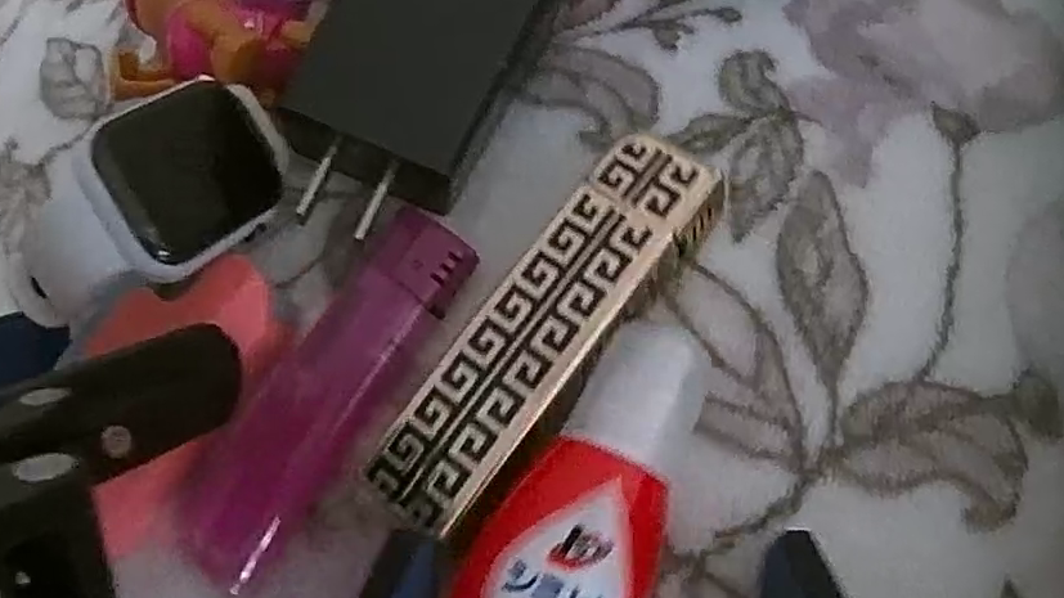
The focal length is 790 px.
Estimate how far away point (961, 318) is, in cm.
13.4
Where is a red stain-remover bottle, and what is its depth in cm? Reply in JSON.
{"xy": [552, 587], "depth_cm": 11.0}
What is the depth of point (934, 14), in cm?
15.8
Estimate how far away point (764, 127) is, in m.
0.154
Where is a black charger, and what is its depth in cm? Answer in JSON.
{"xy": [438, 17], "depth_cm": 13.9}
